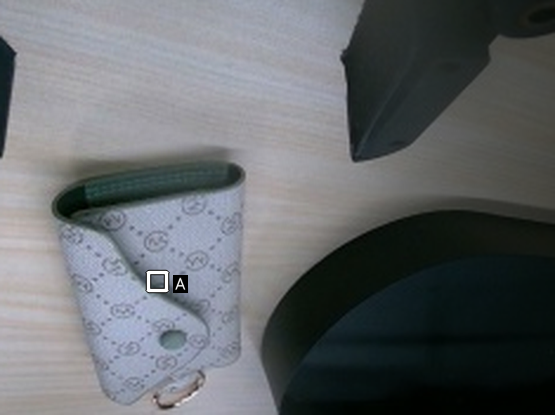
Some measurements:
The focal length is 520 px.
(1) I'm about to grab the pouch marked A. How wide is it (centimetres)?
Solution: 6.3
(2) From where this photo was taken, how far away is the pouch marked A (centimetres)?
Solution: 18.4
